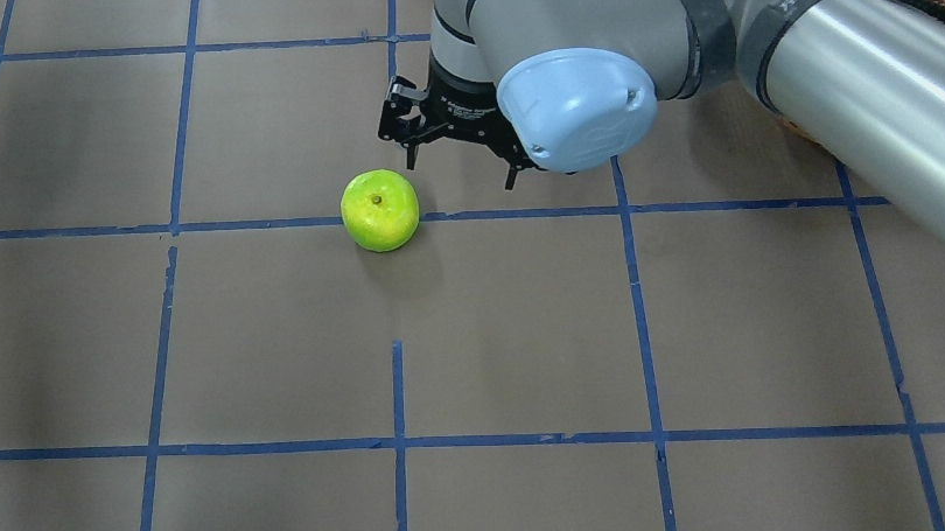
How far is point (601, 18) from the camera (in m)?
0.454
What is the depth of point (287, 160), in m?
0.919
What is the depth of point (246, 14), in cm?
101.0
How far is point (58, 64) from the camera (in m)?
0.995
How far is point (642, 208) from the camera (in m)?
0.873
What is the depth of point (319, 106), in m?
0.947
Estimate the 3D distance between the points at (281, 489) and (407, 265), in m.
0.258
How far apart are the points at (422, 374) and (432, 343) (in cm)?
3.5
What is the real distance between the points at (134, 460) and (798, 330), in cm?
66.7
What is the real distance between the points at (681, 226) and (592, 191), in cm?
10.0
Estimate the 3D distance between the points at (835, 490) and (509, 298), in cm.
34.3
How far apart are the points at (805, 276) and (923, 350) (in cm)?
12.5
